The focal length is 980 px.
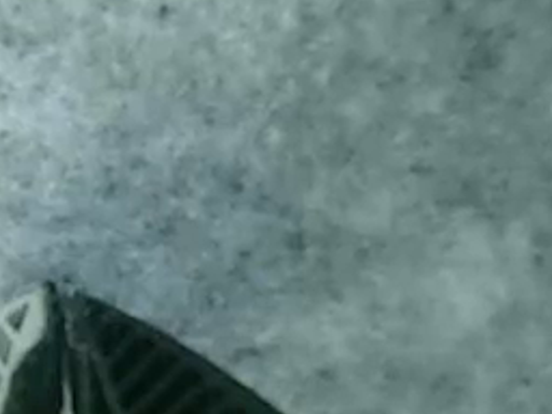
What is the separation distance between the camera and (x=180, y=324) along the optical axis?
0.521ft

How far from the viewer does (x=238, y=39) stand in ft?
0.468

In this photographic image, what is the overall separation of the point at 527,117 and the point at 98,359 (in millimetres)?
76

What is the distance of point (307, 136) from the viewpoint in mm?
150

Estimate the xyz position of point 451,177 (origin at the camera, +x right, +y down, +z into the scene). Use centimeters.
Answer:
(2.7, -0.5, 15.5)

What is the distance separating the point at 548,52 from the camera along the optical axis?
5.89 inches

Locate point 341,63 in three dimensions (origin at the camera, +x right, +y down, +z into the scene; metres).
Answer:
(0.010, -0.021, 0.146)

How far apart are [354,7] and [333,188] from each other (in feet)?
0.092

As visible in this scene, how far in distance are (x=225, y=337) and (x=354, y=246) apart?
0.026m

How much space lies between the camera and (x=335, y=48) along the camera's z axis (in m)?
0.145

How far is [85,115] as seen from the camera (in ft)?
0.472

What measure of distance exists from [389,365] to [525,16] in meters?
0.060

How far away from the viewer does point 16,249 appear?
15.1 centimetres

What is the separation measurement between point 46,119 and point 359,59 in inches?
1.86

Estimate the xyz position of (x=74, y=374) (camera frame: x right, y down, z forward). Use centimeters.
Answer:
(-2.6, 2.2, 12.5)

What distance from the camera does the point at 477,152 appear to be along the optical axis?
0.154 meters

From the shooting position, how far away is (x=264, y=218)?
0.154m
